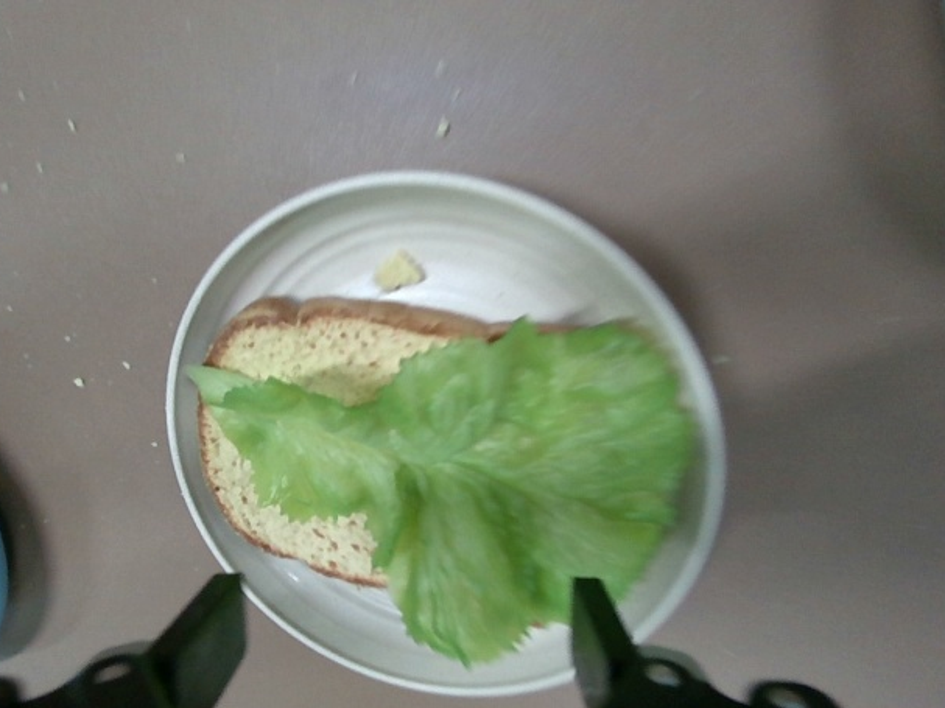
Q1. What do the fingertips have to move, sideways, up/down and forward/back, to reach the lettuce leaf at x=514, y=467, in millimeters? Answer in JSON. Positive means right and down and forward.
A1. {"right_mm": 31, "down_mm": -27, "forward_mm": 33}

